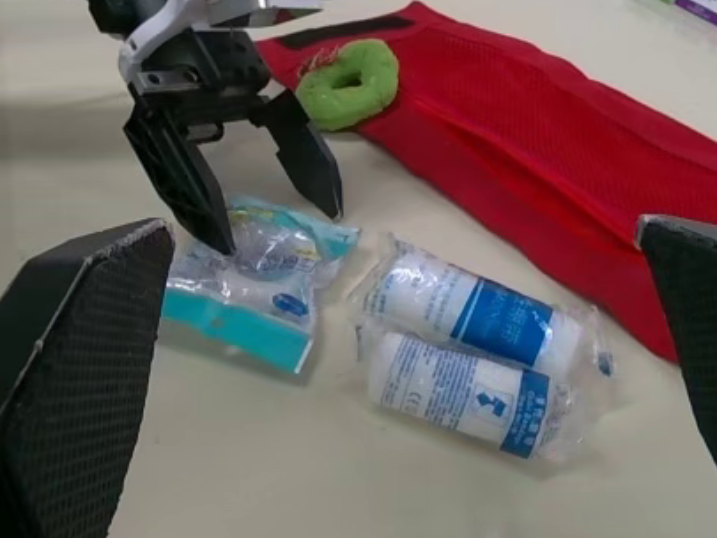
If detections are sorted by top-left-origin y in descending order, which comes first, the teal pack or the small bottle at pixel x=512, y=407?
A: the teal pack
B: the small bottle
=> B
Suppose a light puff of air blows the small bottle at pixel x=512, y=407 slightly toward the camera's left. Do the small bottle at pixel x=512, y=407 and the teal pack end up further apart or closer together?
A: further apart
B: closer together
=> B
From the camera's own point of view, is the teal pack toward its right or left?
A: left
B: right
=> A
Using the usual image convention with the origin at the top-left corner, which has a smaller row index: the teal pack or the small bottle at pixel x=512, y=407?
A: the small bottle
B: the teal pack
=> B
